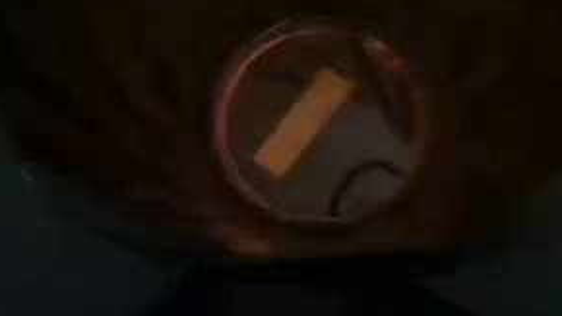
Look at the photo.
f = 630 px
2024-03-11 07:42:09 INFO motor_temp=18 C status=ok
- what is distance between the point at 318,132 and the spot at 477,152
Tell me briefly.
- They're about 4.0cm apart.
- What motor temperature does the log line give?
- 18 C
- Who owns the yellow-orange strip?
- Can't tell from the photo.
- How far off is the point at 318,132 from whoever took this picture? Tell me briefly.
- I'd say 16.4cm.
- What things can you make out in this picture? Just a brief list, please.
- Round rim, yellow-orange strip, dark curved shape
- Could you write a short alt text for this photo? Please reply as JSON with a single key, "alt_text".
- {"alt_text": "A dim, blurry view with a bright round ring, a yellow-orange strip inside it, and dark surroundings."}
